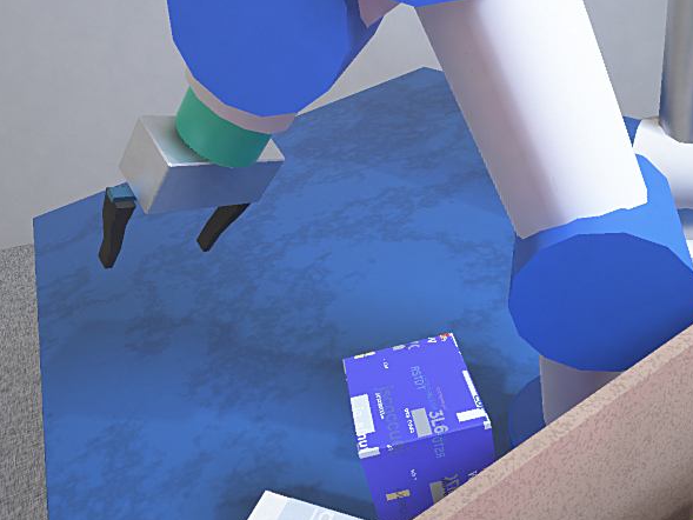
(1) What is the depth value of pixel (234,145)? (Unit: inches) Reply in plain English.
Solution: Estimated at 15.7 in.
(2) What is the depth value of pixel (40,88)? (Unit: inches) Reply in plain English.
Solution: Estimated at 102.1 in.
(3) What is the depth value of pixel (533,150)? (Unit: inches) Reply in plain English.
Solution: Estimated at 13.2 in.
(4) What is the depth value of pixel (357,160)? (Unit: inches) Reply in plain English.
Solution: Estimated at 43.4 in.
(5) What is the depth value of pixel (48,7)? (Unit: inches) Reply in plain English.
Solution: Estimated at 95.3 in.
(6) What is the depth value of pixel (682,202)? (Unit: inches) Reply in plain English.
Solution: Estimated at 24.4 in.
